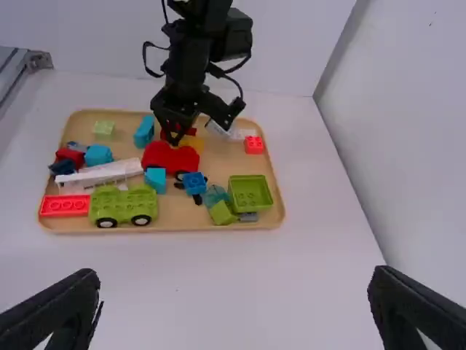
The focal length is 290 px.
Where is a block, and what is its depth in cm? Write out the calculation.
Position in the image: (154, 175)
Edge pixels: (145, 180), (166, 180)
Size in pixels = 166 - 145 = 21 px
Actual size ≈ 3.5 cm
Distance from the camera = focal length × actual size / size in pixels = 290 × 3.5 / 21 = 48.3 cm
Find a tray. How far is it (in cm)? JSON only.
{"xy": [223, 158], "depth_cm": 55.3}
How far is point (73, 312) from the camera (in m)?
0.08
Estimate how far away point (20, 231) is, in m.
0.39
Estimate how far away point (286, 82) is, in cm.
72.4
